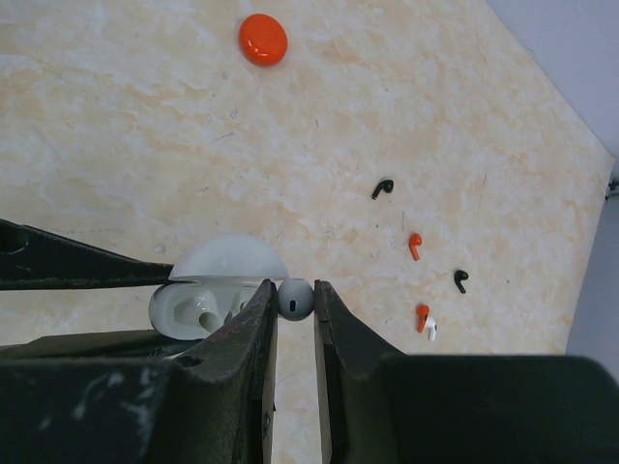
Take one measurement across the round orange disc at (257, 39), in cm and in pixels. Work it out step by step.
Real span ≈ 4.7 cm
Edge pixels: (239, 39), (286, 39)
Span in the image = 286 − 239 = 47 px
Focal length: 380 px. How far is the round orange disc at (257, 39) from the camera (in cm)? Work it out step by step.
Depth = focal length × real span ÷ span in the image = 380 × 4.7 ÷ 47 = 38.0 cm
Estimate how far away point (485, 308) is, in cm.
50.7
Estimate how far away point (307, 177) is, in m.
0.40
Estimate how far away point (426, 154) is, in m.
0.48
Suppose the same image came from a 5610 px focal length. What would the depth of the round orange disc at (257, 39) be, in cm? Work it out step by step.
Depth = focal length × real span ÷ span in the image = 5610 × 4.7 ÷ 47 = 561.0 cm
